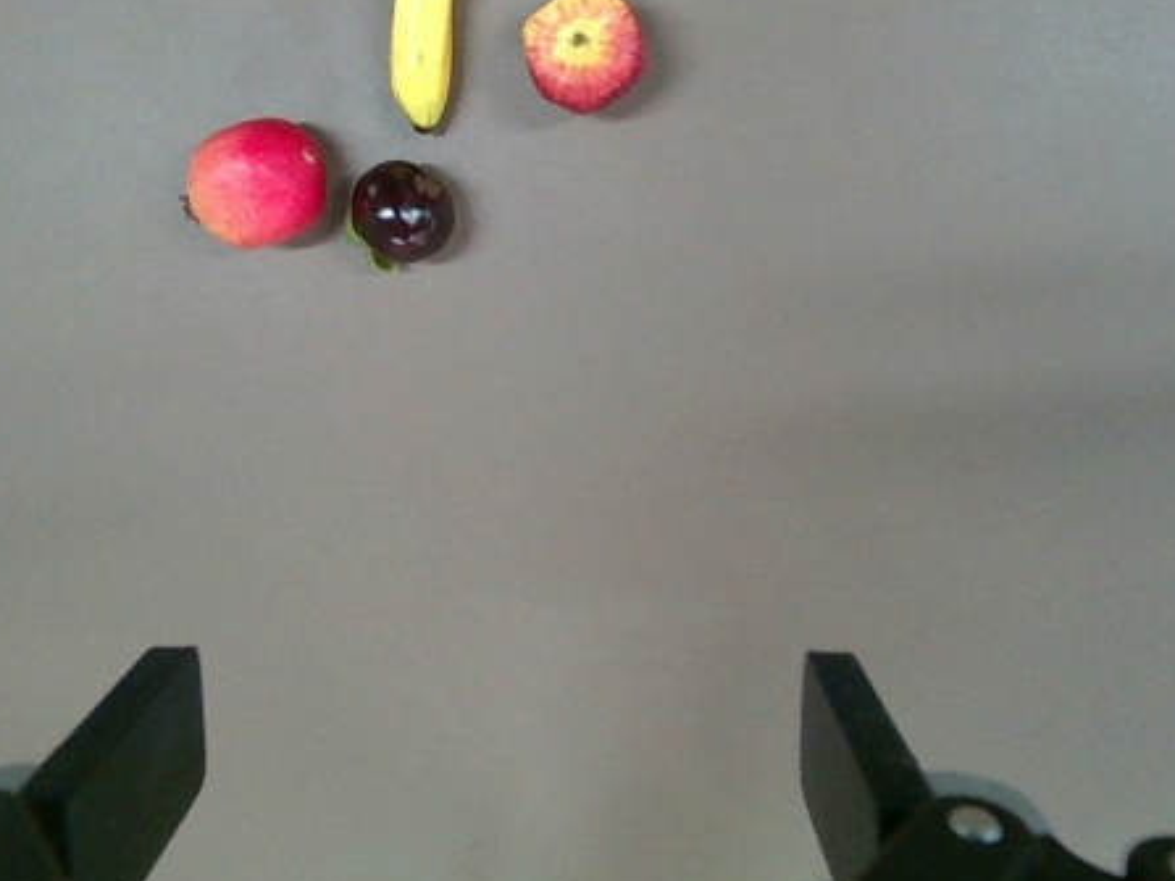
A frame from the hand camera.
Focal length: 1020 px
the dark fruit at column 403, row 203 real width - 6 centimeters
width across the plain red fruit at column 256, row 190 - 8 centimeters
